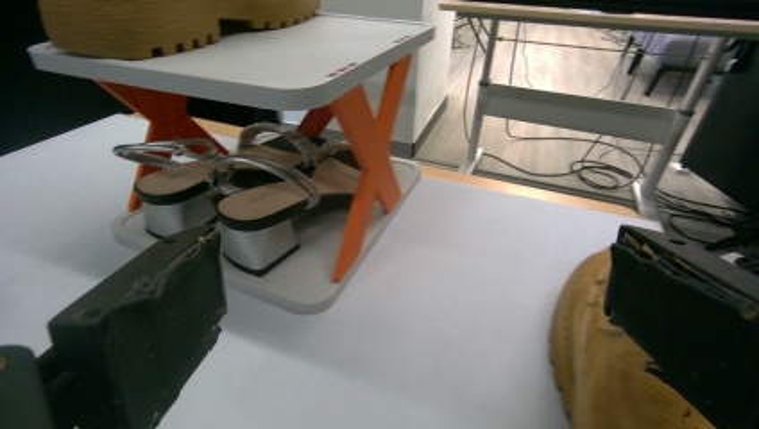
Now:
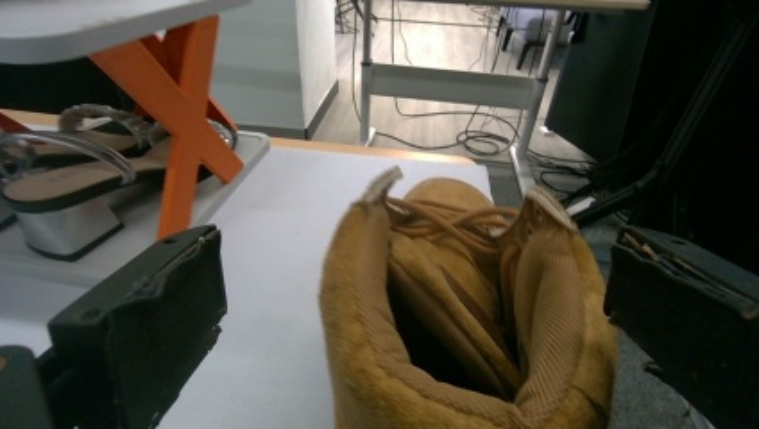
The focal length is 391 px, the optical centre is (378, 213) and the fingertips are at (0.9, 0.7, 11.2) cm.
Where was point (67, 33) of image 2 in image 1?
[323, 83]
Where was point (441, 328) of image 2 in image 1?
out of view
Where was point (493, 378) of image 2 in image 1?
out of view
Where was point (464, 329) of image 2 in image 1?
out of view
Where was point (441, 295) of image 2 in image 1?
out of view
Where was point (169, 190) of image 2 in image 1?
[352, 221]
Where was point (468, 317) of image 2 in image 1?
out of view
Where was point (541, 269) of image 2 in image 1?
out of view
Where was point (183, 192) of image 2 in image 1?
[361, 223]
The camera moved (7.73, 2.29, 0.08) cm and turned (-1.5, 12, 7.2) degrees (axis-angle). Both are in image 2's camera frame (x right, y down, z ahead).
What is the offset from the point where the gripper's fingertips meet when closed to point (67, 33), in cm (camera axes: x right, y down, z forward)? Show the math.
Match in image 1: (323, 83)
Lens distortion: small
Corrected for the turn = (323, 83) rotated by (1.5, -12, -7.2) degrees = (217, 77)
Shift in x = 217 - 67 = 150 px
Pixels from centre = 217 - 378 = -161 px
Depth = (focal length * move right - pixels from centre * move ahead) / shift = (391 * 7.73 - (-161) * 0.08) / 150 = (3022.43 - (-12.88)) / 150 = 3035.31 / 150 = 20.2 cm
Right of the camera ~ -16.3 cm
Down from the camera ~ -9.5 cm
From the fingertips = (right, down, depth) - fingertips = (-16.3, -9.5, 20.2) - (0.9, 0.7, 11.2) = (-17.2, -10.2, 9.0) cm
Is that point where the fingertips would close? no
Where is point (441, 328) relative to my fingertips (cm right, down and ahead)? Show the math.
Match in image 1: out of view, so can't triangulate
Depth by eye ~ 13.7 cm
Right of the camera = (x - centre x) * depth / focal length = (441 - 378) * 13.7 / 391 = 2.2 cm
Down from the camera = (y - centre y) * depth / focal length = (328 - 213) * 13.7 / 391 = 4.0 cm
From the fingertips = (right, down, depth) - fingertips = (2.2, 4.0, 13.7) - (0.9, 0.7, 11.2) = (1.3, 3.3, 2.5) cm
Is that point where the fingertips would close? no
